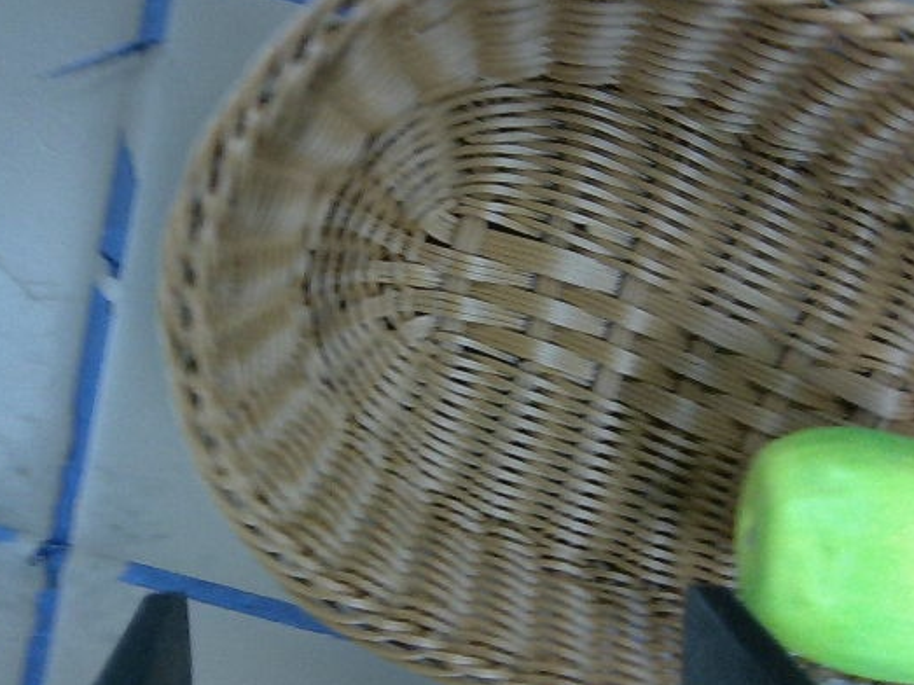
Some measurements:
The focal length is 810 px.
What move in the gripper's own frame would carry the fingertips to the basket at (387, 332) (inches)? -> 0.3 inches left, 1.5 inches up, 5.7 inches forward
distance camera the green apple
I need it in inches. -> 9.7 inches
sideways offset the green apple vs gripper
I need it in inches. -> 5.2 inches right
